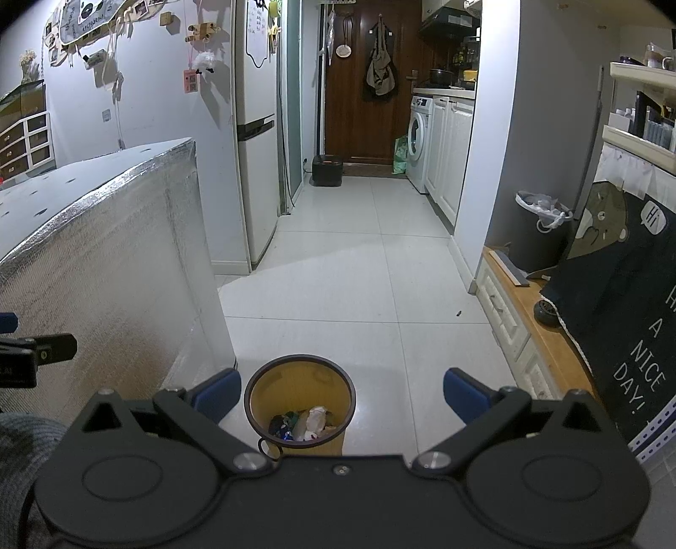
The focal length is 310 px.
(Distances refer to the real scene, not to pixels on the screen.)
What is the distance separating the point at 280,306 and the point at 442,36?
2.857 metres

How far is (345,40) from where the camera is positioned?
2.318m

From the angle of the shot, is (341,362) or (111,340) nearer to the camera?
(111,340)

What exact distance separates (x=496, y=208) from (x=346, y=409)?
3.226 feet

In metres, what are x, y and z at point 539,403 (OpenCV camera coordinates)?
(0.059, 0.034, 0.079)

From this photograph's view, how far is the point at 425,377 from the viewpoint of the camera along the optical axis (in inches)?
40.36

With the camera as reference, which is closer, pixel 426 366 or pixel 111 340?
pixel 111 340

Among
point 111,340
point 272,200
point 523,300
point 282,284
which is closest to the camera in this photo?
point 111,340

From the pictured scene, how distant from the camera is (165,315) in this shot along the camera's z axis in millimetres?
555

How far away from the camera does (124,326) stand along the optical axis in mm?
420

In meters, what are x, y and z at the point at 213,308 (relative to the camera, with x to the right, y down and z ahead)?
(-0.361, 0.042, 0.806)

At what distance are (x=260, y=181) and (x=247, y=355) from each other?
2.762 ft

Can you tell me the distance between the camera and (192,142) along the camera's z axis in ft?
1.938

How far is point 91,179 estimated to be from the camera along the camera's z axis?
38.5 cm

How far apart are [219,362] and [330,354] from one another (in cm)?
39.8

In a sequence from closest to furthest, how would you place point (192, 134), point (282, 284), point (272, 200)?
point (192, 134)
point (282, 284)
point (272, 200)

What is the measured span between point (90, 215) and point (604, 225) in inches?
43.77

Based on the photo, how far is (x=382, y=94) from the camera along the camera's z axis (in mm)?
2652

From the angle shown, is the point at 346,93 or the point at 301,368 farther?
the point at 346,93

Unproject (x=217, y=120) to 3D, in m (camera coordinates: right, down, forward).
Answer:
(-0.507, -0.686, 1.039)

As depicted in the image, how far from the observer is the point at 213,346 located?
81.1cm

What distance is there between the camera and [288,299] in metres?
1.338

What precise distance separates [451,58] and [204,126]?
2671 millimetres
